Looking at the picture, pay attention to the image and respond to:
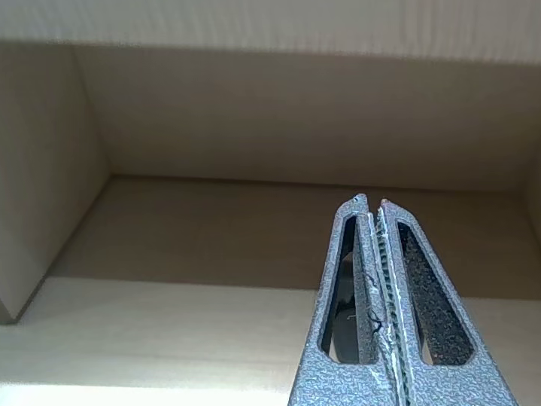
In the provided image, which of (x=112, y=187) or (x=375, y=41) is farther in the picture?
(x=112, y=187)

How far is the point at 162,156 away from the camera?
4.557 feet

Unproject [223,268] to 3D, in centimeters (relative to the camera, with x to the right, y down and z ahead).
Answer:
(-10.6, 15.3, 114.8)

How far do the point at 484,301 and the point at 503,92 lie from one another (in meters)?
0.509

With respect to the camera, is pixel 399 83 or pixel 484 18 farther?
pixel 399 83

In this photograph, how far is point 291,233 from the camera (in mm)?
1225

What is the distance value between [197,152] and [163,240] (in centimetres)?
27.2

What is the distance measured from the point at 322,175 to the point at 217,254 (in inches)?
14.78

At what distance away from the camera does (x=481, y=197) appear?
50.83 inches

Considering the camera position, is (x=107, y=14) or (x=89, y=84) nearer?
(x=107, y=14)

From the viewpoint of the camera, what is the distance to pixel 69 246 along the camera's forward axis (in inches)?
48.56

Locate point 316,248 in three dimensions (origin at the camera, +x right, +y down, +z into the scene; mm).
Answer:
(113, 111, 1175)

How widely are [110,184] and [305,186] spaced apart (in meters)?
0.541

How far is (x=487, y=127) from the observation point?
118.5 centimetres

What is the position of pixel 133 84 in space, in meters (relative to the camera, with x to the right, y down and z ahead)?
(-0.331, -0.289, 1.268)

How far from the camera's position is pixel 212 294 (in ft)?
3.577

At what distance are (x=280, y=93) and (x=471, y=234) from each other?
1.957 ft

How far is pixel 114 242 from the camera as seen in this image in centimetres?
123.8

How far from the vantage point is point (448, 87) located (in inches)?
44.98

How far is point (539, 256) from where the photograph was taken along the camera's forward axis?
110.7 centimetres

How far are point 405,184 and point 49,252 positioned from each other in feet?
2.963
